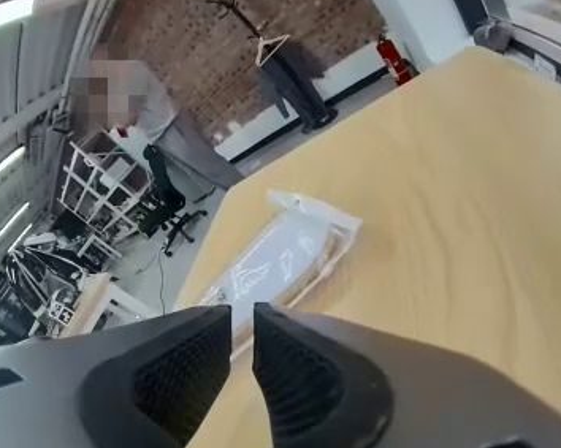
Camera-to-point x=61, y=170 range in m? Reply in plain English.

3.42m, roughly.

Between point x=320, y=91 and point x=354, y=261, which is nearer the lens? Reply in plain English.

point x=354, y=261

Between point x=300, y=105 and point x=37, y=211, what's closest to the camera? Reply in plain English.

Closer: point x=300, y=105

Give me the depth of point x=21, y=121. Use m. Reply in plain English.

1.94m, roughly.

Point x=34, y=121 — depth in m? Reply in plain English.

About 2.37m from the camera.

Work out how far point x=300, y=105 is from point x=34, y=121. Use m. Reply in plain English.

That's roughly 4.12m.

How far is point x=61, y=170 located from point x=37, y=211 in m? Reply in plain English.

Somewhere around 1.22m.

